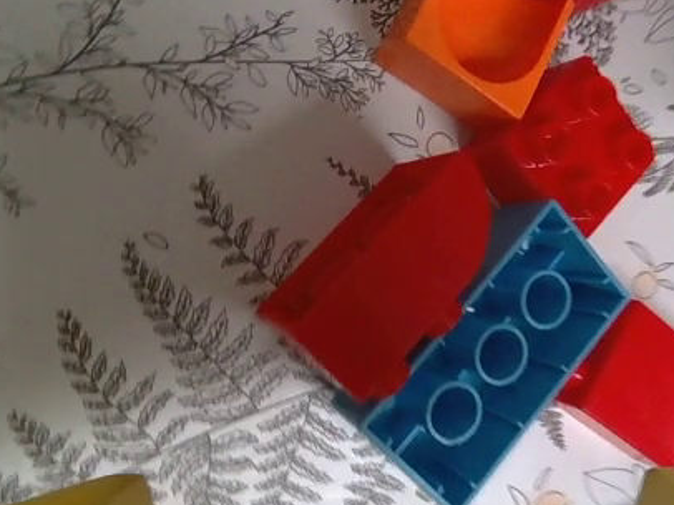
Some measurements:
To look directly at the blue brick near (542, 299), should a person sharing the camera's viewpoint turn left or right? -> right
If this photo were flipped top to bottom, would the blue brick near (542, 299) appear to the right or left of the red lego near (384, 279)? -> right
Want the orange lego near (468, 42) farther from the image centre? Push it from which side, right or left? -> left
Should a planner that only sees the left half of the picture be able to grasp the floral table cover near (122, 100)? -> yes
If this photo were mirrored left to right, would the part of the floral table cover near (122, 100) end up on the right half? -> yes
